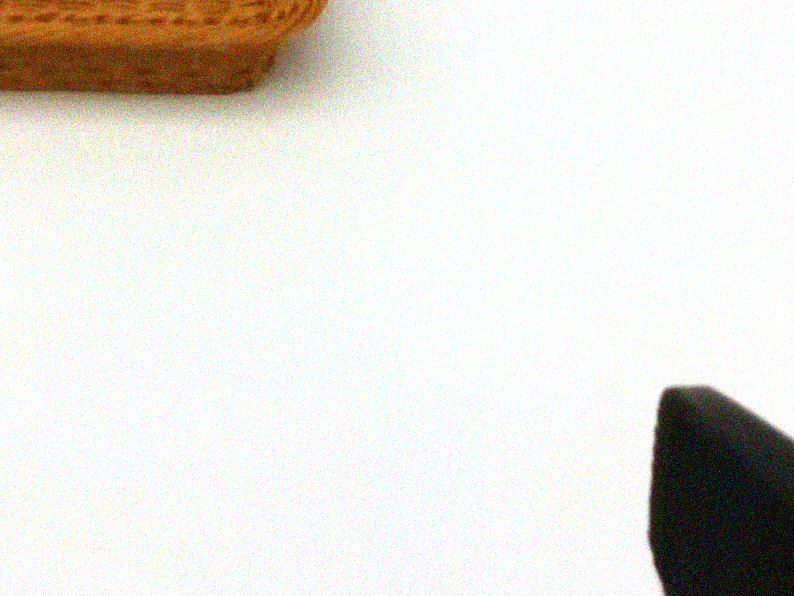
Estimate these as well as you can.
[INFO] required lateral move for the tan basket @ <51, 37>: Left
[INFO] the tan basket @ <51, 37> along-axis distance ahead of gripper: 42 cm
